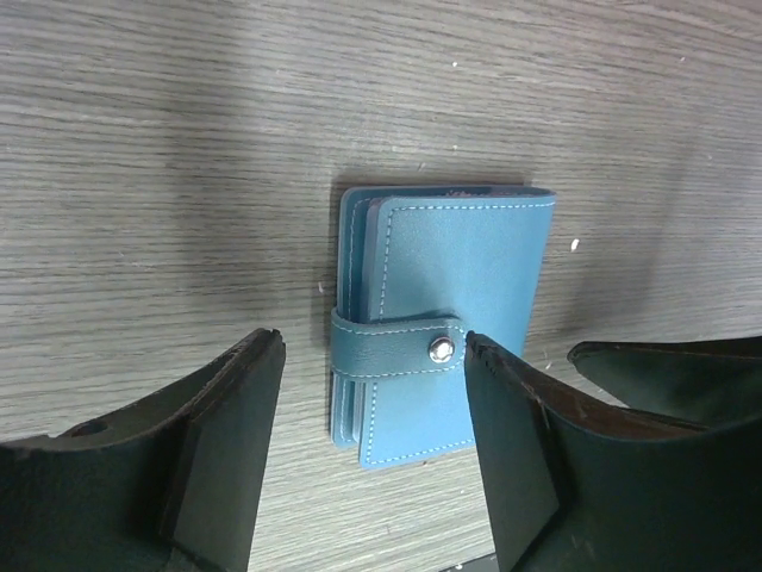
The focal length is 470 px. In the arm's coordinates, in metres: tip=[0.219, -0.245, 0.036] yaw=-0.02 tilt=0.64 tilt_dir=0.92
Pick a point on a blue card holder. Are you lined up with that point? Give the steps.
Blue card holder: pixel (441, 262)
Where the gripper would land if lowered straight down: (368, 342)
Gap right in the picture ≈ 0.025 m
Gap up in the picture ≈ 0.024 m
Picture right, in the arm's axes = (cos(yaw), sin(yaw)) = (cos(-0.02), sin(-0.02)) = (1.000, -0.020)
Picture up, in the arm's axes = (-sin(yaw), cos(yaw)) = (0.020, 1.000)
Move = gap right · picture right + gap up · picture up = 0.025 · (1.000, -0.020) + 0.024 · (0.020, 1.000) = (0.025, 0.024) m
New position = tip + move = (0.219, -0.245) + (0.025, 0.024) = (0.244, -0.221) m
Length of the move = √(0.025² + 0.024²) = 0.035 m
Lined up (within 0.02 m)? 0.035 ≥ 0.02, so no
